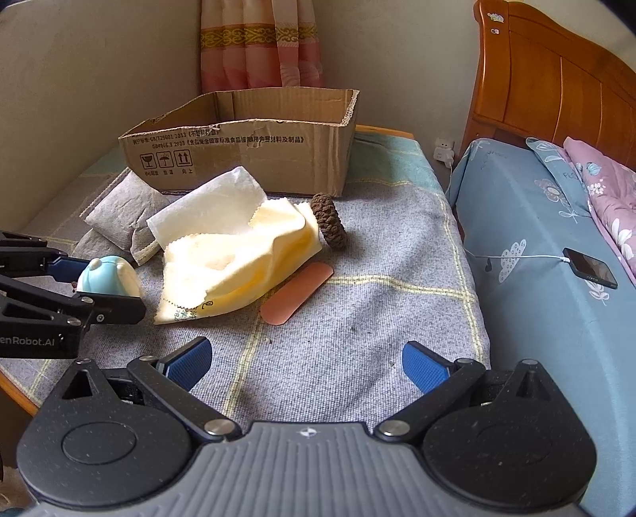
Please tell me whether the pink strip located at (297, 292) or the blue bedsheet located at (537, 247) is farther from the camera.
The blue bedsheet is the more distant one.

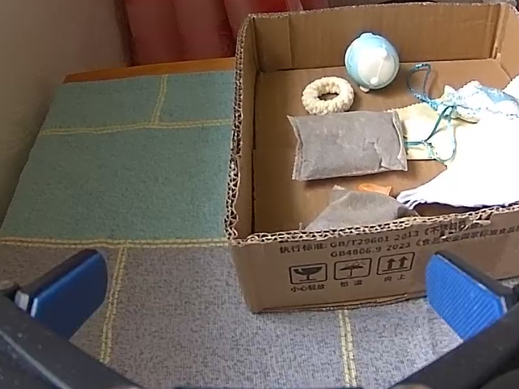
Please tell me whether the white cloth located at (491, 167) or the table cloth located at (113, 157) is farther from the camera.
The table cloth is the more distant one.

